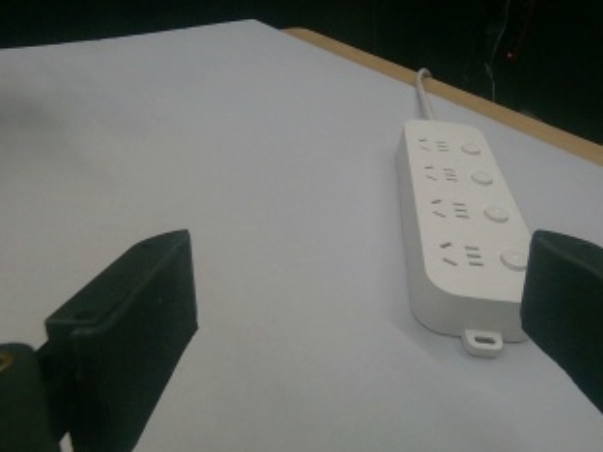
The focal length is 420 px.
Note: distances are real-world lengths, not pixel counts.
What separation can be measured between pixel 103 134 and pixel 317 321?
26.0 cm

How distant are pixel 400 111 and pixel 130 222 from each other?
300 mm

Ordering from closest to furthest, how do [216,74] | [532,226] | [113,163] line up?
1. [532,226]
2. [113,163]
3. [216,74]

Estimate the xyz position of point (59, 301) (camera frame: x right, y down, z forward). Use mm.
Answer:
(-125, 39, 221)

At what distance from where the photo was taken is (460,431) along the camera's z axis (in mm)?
182

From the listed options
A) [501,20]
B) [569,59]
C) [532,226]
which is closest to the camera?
[532,226]

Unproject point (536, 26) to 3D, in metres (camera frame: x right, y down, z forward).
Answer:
(1.022, -0.870, 1.790)

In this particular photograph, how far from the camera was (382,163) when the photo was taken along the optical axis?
1.173ft

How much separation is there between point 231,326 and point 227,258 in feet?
0.17

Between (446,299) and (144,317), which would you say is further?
(446,299)

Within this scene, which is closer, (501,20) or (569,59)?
(569,59)

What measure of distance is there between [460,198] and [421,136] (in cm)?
8.4

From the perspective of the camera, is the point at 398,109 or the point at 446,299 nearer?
the point at 446,299

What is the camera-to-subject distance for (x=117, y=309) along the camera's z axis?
0.06 m

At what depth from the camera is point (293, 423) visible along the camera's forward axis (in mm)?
180

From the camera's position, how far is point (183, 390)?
18.8 cm

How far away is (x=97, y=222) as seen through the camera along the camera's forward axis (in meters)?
0.27

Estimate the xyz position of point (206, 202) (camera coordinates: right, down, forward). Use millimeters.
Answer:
(-66, -16, 298)

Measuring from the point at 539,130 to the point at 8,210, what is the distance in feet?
1.68

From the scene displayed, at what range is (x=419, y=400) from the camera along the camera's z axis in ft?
0.63

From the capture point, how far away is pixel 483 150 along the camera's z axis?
12.65 inches

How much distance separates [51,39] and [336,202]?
0.49 meters

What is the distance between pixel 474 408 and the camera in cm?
19.0
